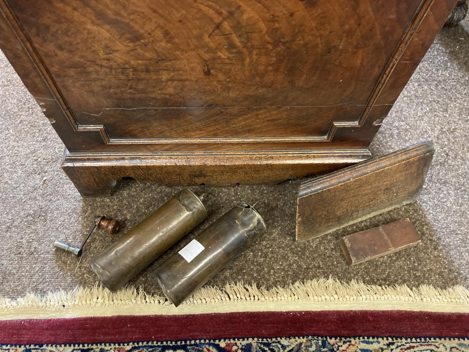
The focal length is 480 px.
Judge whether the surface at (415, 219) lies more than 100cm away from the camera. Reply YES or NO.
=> NO
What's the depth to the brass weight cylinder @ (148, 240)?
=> Approximately 73.9cm
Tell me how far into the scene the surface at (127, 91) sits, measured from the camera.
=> Approximately 66.6cm
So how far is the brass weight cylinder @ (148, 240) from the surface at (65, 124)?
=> Approximately 21.3cm
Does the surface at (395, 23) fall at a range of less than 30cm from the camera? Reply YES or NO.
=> NO
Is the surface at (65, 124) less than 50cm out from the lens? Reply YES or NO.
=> NO
